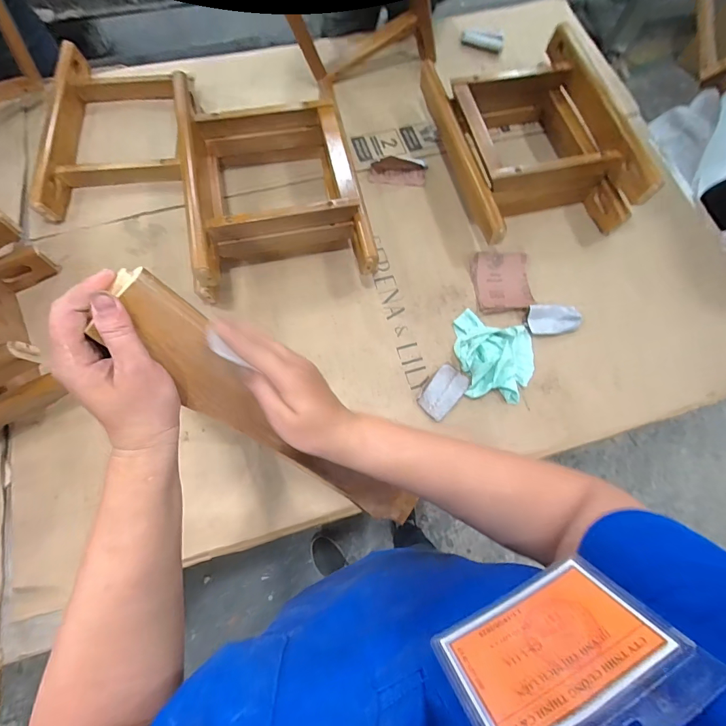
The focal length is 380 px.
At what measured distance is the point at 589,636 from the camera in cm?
18.6

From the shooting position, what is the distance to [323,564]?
1.23m

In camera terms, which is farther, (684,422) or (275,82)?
(684,422)

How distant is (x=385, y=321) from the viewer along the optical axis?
0.82 m

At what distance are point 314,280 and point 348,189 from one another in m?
0.20

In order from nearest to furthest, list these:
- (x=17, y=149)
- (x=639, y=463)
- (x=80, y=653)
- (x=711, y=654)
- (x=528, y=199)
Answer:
(x=711, y=654)
(x=80, y=653)
(x=528, y=199)
(x=17, y=149)
(x=639, y=463)

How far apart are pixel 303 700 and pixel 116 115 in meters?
1.25

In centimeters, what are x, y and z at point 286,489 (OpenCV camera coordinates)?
(-13.9, 23.0, 69.8)

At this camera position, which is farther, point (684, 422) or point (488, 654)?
point (684, 422)

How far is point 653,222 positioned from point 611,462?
2.749 ft

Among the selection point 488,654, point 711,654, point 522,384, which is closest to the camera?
point 711,654

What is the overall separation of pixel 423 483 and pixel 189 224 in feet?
2.03

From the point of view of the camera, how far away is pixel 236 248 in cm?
79.3

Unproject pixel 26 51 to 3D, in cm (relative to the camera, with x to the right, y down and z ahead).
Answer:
(-78.5, -72.7, 89.5)

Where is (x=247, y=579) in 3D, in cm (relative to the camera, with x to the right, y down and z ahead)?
(-37.1, 69.4, 123.2)

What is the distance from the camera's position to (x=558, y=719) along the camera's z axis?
0.16 meters

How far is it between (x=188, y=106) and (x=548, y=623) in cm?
100.1

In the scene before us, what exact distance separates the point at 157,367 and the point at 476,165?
79.3 cm

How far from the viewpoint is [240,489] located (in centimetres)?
70.0

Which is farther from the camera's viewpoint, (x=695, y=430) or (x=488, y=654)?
(x=695, y=430)

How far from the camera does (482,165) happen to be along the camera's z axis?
0.81 metres

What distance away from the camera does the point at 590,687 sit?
0.17 m

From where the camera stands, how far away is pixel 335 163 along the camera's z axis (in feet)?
2.60
